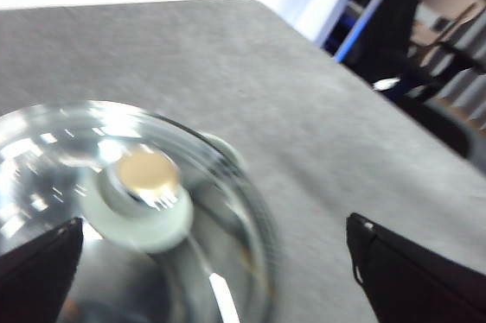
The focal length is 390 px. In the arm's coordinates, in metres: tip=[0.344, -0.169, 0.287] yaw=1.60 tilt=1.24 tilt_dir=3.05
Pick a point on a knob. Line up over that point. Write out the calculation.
Knob: at (146, 195)
Where the gripper would land: below the picture
Gap right in the picture ~ -0.018 m
Gap up in the picture ~ 0.077 m
Picture right, in the arm's axes = (cos(yaw), sin(yaw)) = (cos(1.60), sin(1.60)) = (-0.029, 1.000)
Picture up, in the arm's axes = (-sin(yaw), cos(yaw)) = (-1.000, -0.029)
Move = gap right * picture right + gap up * picture up = -0.018 * (-0.029, 1.000) + 0.077 * (-1.000, -0.029) = (-0.076, -0.020) m
New position = tip + move = (0.344, -0.169) + (-0.076, -0.020) = (0.268, -0.189) m
Length of the move = sqrt((-0.076)**2 + (-0.020)**2) = 0.079 m
Lined up to begin with (within 0.02 m)? 0.079 >= 0.02, so no
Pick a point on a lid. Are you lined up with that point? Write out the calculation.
Lid: at (96, 227)
Where the gripper would land: below the picture
Gap right in the picture ~ -0.041 m
Gap up in the picture ~ 0.069 m
Picture right, in the arm's axes = (cos(yaw), sin(yaw)) = (cos(1.60), sin(1.60)) = (-0.029, 1.000)
Picture up, in the arm's axes = (-sin(yaw), cos(yaw)) = (-1.000, -0.029)
Move = gap right * picture right + gap up * picture up = -0.041 * (-0.029, 1.000) + 0.069 * (-1.000, -0.029) = (-0.068, -0.043) m
New position = tip + move = (0.344, -0.169) + (-0.068, -0.043) = (0.276, -0.212) m
Length of the move = sqrt((-0.068)**2 + (-0.043)**2) = 0.080 m
Lined up (within 0.02 m)? 0.080 >= 0.02, so no
